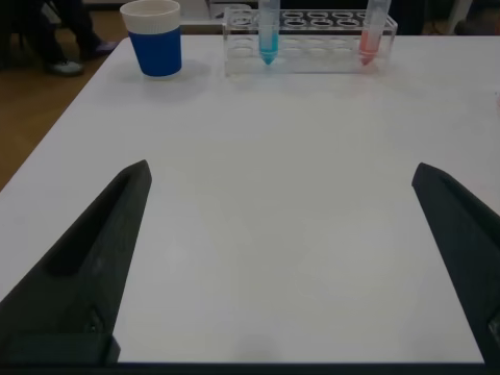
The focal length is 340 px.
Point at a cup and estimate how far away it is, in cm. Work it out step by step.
Position in the image: (151, 16)
Endpoints: (130, 39), (179, 38)
Size in the image = sqrt((179 - 130)^2 + (39 - 38)^2) = 49 px
Physical size ≈ 6.4 cm
Distance from the camera = focal length * physical size / size in the image = 340 * 6.4 / 49 = 44.4 cm
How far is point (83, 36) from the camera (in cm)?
216.4
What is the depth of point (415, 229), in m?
0.28
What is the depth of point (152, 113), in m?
0.41
